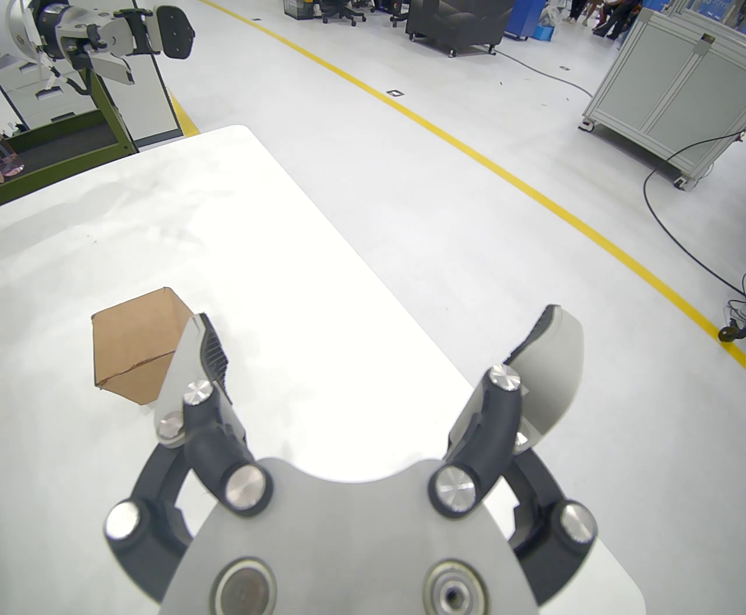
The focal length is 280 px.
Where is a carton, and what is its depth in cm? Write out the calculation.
Position in the image: (136, 347)
Edge pixels: (109, 390), (152, 291)
Span in the image = sqrt((152 - 109)^2 + (390 - 291)^2) = 108 px
Actual span: about 10.3 cm
Depth = focal length * actual span / span in the image = 280 * 10.3 / 108 = 26.7 cm
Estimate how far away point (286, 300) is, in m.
0.39
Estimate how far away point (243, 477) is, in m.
0.05
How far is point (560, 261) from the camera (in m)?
1.34
